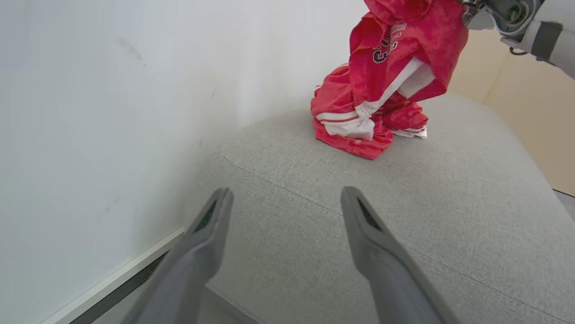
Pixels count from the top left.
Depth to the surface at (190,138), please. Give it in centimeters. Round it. 52 centimeters
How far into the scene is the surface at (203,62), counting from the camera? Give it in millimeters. 478 millimeters
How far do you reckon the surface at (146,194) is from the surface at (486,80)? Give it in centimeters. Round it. 129 centimeters
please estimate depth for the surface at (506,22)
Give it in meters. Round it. 0.28 meters
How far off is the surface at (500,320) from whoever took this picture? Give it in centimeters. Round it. 25 centimeters
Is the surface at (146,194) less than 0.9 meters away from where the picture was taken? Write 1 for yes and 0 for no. 1
